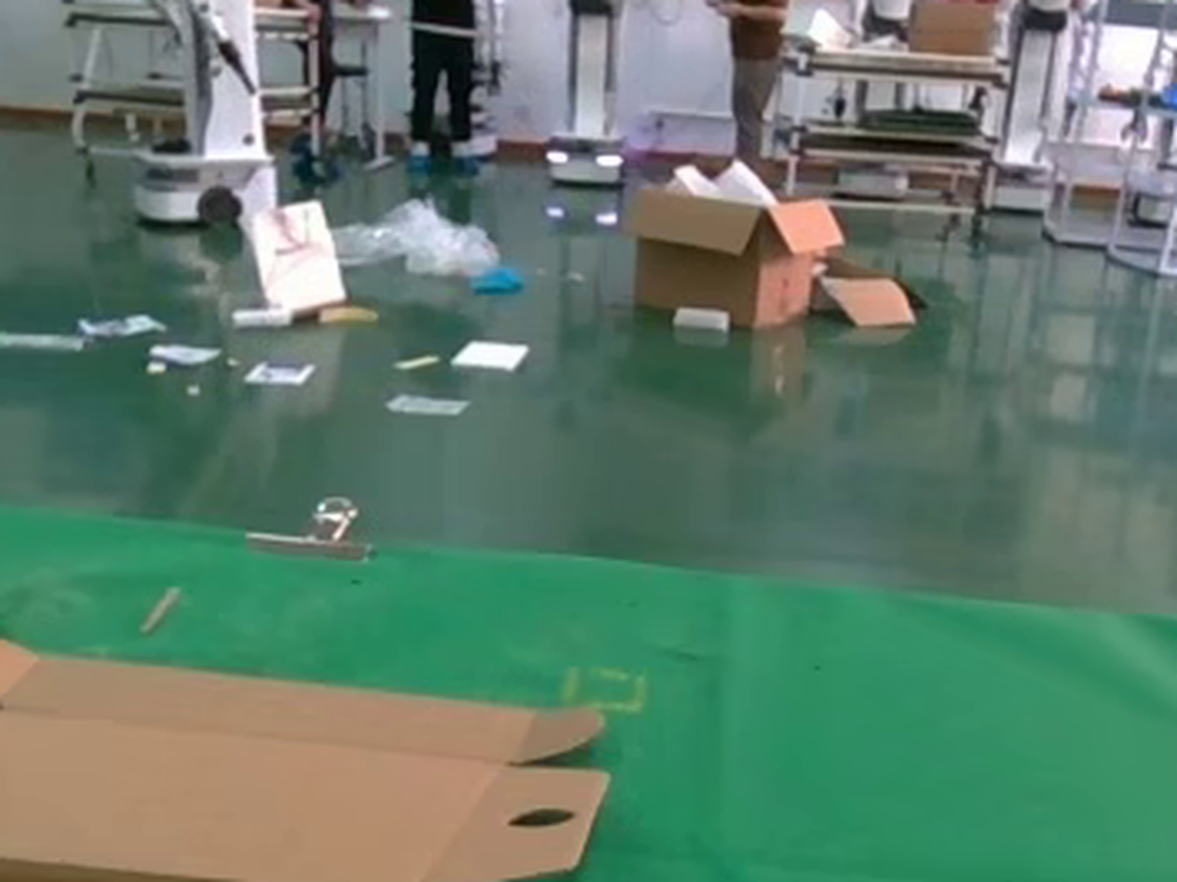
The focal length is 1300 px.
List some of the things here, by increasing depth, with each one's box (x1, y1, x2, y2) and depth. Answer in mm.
metal binder clip: [249, 497, 371, 560]; 798 mm
open cardboard box: [627, 189, 842, 328]; 4292 mm
clear plastic bag: [335, 199, 501, 279]; 4875 mm

